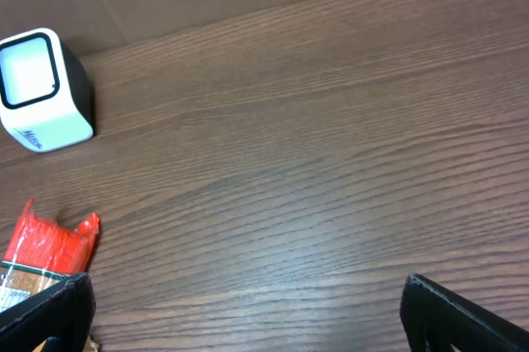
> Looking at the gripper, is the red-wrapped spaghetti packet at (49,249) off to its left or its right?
Left!
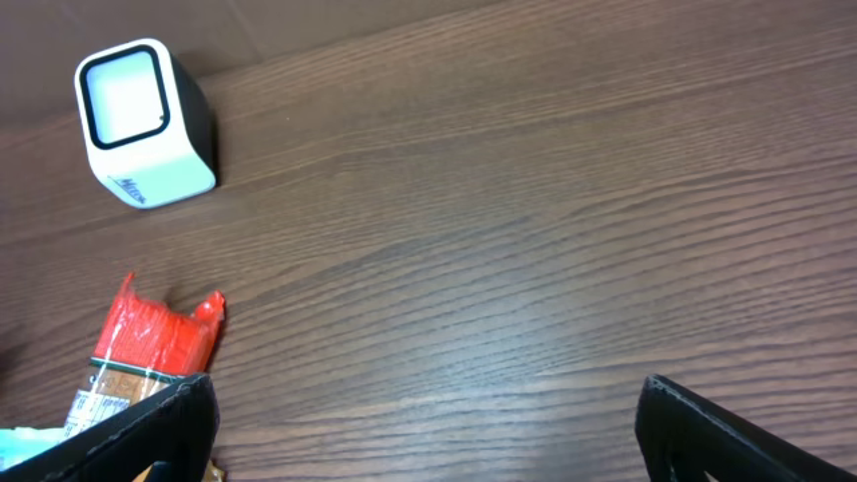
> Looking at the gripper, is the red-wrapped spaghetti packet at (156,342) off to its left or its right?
Left!
